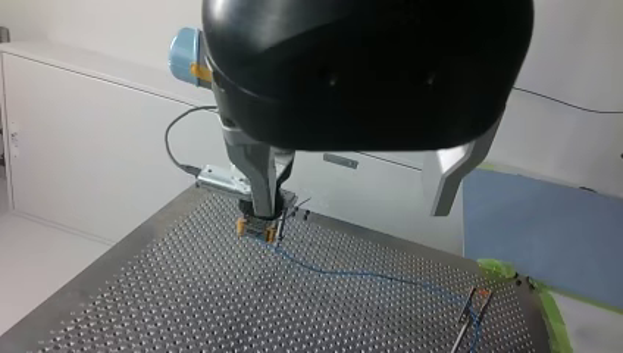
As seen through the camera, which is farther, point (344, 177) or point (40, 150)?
point (40, 150)

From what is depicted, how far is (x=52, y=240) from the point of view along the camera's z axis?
1.847 meters

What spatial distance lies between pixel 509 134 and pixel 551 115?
0.145 metres

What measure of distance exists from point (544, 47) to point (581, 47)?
0.109 meters

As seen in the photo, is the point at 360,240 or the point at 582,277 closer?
the point at 360,240

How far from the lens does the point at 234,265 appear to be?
0.832m

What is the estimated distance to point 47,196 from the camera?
1859mm

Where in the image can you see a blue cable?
(353, 274)

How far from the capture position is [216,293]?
0.751 meters

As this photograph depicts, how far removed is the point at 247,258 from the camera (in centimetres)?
86.0

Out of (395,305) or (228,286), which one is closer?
(228,286)

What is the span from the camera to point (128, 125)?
1.644 m

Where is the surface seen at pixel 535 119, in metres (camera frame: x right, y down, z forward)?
(0.753, -0.242, 1.542)

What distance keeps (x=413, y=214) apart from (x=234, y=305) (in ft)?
3.011

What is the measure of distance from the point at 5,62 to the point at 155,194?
729mm

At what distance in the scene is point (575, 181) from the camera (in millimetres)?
1591

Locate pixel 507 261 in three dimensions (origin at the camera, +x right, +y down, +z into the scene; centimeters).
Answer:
(47.6, 17.6, 111.7)

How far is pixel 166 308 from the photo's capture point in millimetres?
694
